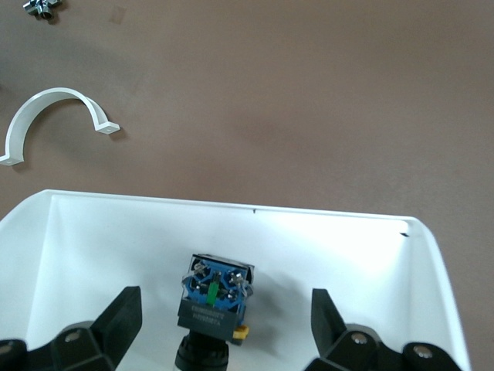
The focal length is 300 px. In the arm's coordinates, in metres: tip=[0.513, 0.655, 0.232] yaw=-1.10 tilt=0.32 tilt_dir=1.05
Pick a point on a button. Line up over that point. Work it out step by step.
Button: pixel (213, 306)
Going straight down, the gripper lands at: (236, 289)
Gap right in the image: about -0.013 m
Gap up in the image: about -0.009 m
Image right, in the arm's axes = (cos(yaw), sin(yaw)) = (cos(-1.10), sin(-1.10)) = (0.454, -0.891)
Image up, in the arm's axes = (-sin(yaw), cos(yaw)) = (0.891, 0.454)
Move = gap right * image right + gap up * image up = -0.013 * (0.454, -0.891) + (-0.009) * (0.891, 0.454) = (-0.014, 0.007) m
Target = tip + move = (0.513, 0.655) + (-0.014, 0.007) = (0.499, 0.662) m
Length of the move = sqrt((-0.014)^2 + 0.007^2) = 0.016 m
Lined up to begin with (within 0.02 m)? 0.016 < 0.02, so yes
